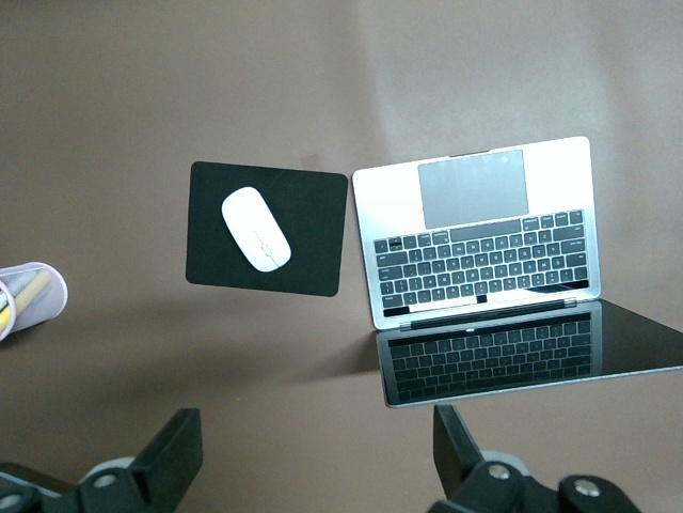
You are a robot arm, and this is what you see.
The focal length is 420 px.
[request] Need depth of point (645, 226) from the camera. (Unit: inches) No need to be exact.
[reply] 21 in
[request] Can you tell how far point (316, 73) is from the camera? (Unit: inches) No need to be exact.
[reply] 21 in
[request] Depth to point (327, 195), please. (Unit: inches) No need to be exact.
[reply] 21 in
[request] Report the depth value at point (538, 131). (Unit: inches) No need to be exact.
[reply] 21 in
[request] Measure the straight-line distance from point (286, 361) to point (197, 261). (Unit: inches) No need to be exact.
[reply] 7 in
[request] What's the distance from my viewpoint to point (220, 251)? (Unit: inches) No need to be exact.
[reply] 22 in
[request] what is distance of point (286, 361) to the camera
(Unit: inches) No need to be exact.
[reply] 22 in
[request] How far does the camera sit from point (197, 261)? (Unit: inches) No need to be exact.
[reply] 22 in
